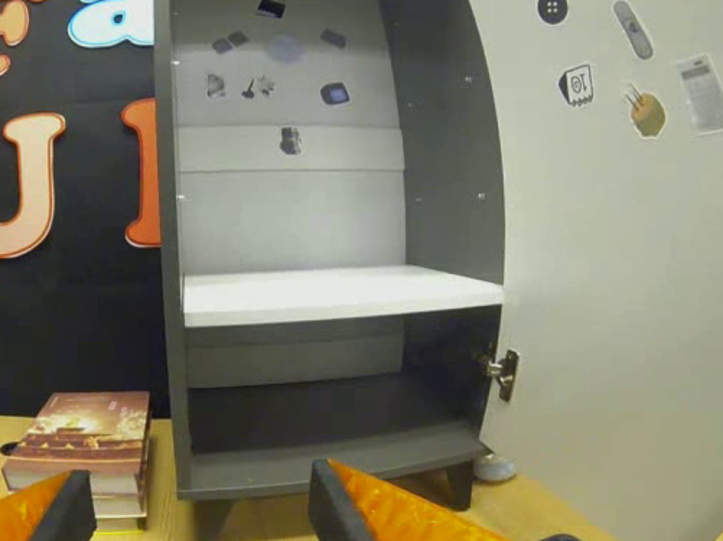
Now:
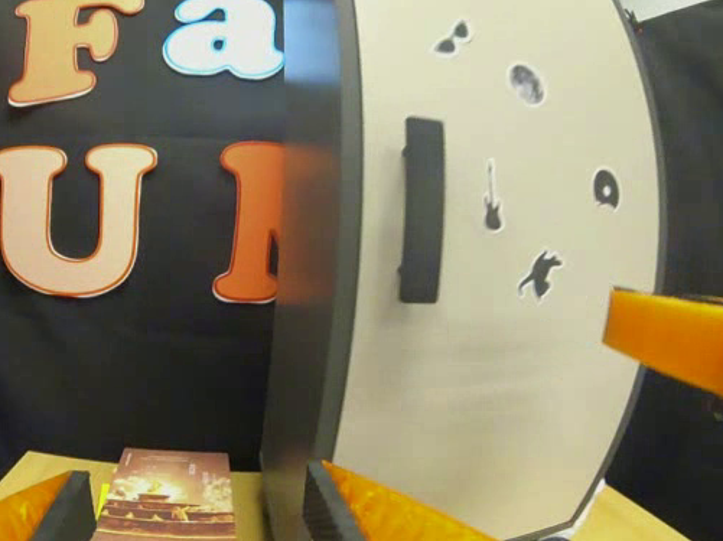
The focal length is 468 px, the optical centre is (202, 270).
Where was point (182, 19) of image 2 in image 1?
[85, 0]
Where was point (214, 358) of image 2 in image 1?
[134, 305]
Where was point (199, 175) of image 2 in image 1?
[105, 134]
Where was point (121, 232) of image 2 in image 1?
[39, 194]
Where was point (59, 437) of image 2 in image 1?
out of view
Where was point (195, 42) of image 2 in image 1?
[97, 19]
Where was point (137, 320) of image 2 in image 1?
[58, 274]
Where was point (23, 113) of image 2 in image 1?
out of view
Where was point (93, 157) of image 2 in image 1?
[9, 129]
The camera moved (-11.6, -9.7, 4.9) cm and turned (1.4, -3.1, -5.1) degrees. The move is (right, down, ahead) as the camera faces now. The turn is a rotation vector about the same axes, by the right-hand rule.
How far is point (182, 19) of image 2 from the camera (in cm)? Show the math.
Same point in image 1: (85, 0)
Lens distortion: too large to triangulate
Estimated depth ≈ 84.1 cm
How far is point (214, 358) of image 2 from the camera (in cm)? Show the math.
Same point in image 1: (134, 305)
Lens distortion: too large to triangulate
Estimated depth ≈ 86.5 cm
